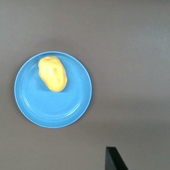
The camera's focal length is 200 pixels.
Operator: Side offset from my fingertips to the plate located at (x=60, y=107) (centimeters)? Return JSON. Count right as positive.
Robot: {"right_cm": 1.1}
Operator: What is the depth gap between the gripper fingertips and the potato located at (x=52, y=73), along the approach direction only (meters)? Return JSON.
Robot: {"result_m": 0.326}
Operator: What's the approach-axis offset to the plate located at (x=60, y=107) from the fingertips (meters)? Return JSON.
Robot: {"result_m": 0.371}
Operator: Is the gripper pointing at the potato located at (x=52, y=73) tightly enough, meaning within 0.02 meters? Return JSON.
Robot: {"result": false}
